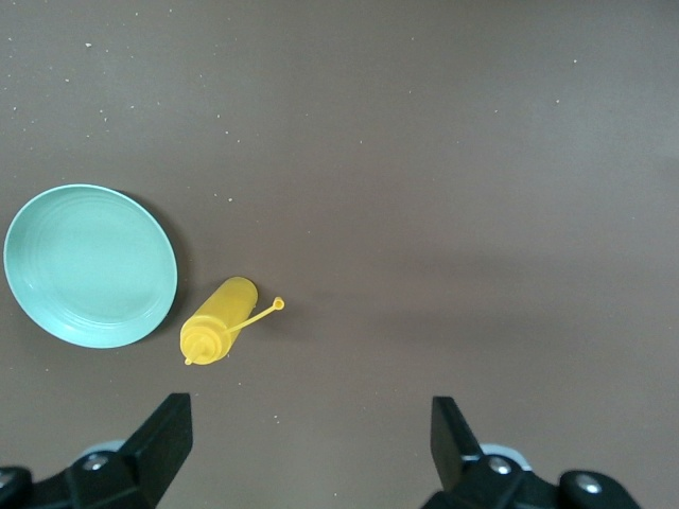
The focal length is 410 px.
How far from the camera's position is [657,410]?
1.805 ft

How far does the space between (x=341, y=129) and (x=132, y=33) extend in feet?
0.82

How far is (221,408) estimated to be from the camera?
0.55m

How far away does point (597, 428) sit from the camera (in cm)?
55.6

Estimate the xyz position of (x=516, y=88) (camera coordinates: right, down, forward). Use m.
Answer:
(0.194, -0.188, 0.457)

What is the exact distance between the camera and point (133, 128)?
46.5cm

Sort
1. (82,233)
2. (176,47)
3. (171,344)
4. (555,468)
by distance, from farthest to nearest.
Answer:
1. (555,468)
2. (171,344)
3. (82,233)
4. (176,47)

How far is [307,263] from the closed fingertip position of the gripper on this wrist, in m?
0.34

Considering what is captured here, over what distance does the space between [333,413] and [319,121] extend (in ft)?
1.22

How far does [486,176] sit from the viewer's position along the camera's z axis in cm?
47.8

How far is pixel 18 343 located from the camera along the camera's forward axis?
0.52m

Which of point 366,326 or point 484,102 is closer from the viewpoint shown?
point 484,102

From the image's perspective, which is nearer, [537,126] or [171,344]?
[537,126]

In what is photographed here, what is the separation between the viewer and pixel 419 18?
441 mm

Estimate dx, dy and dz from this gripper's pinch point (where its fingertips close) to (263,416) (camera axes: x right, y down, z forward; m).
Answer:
(-0.095, 0.155, 0.385)

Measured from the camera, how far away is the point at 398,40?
0.45 m

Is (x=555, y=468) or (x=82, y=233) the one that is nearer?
(x=82, y=233)

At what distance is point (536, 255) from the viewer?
500mm

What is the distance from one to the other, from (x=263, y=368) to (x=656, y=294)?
1.665ft

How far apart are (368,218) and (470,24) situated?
23.8cm

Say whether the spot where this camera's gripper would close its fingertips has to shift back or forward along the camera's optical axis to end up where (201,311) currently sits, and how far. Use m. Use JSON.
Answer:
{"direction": "forward", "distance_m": 0.223}

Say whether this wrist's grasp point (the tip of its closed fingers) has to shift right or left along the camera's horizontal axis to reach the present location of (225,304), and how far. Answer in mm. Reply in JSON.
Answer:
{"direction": "left", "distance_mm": 105}

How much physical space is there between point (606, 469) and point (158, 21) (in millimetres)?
803

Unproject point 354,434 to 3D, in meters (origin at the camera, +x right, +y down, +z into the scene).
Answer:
(0.016, 0.241, 0.556)

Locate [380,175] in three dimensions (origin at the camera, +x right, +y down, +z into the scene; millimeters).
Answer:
(43, -94, 477)

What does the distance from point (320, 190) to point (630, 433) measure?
20.99 inches

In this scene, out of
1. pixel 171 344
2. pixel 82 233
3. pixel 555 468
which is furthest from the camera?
pixel 555 468
